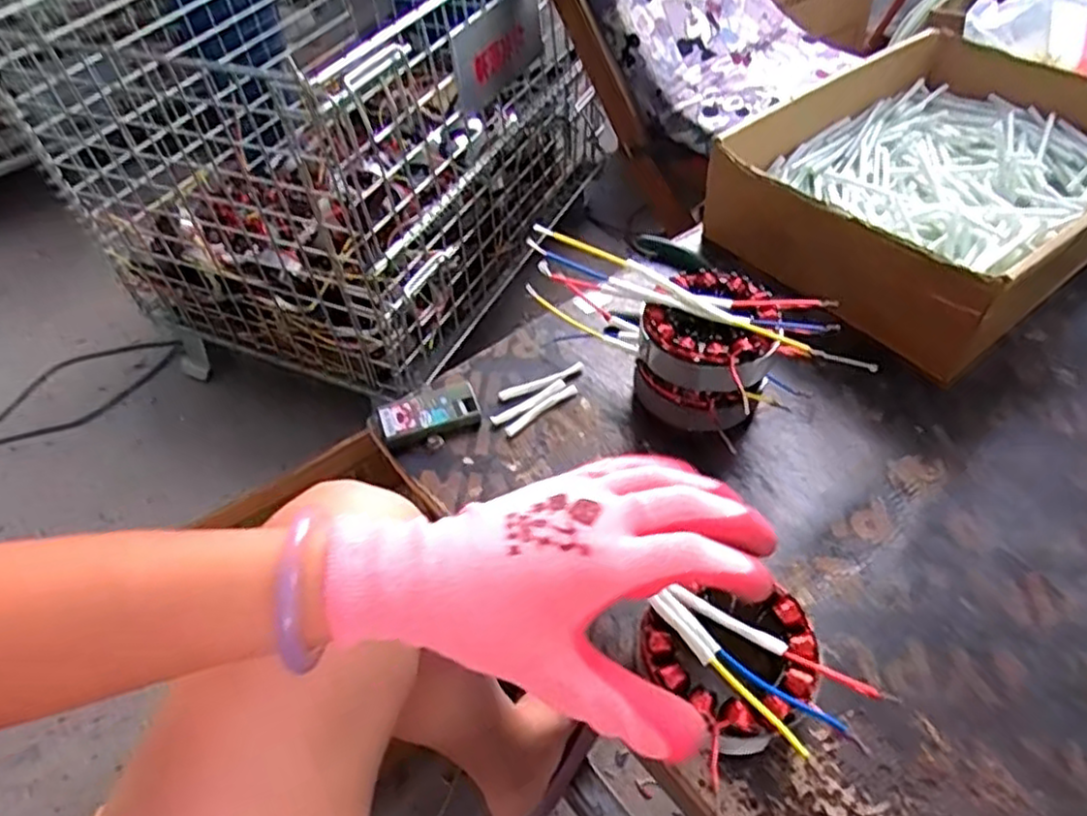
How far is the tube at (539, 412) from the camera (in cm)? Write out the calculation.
Edge pixels: (506, 434), (576, 387)
Physical size ≈ 5.9 cm
Apparent size = √((576 − 506)² + (434 − 387)²) = 84 px
Focal length ≈ 700 px
Distance = focal length × physical size / apparent size = 700 × 5.9 / 84 = 49.2 cm
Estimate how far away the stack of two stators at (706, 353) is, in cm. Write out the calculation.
Edge pixels: (706, 269), (706, 433)
Physical size ≈ 10.9 cm
Apparent size = 433 − 269 = 164 px
Distance = focal length × physical size / apparent size = 700 × 10.9 / 164 = 46.5 cm
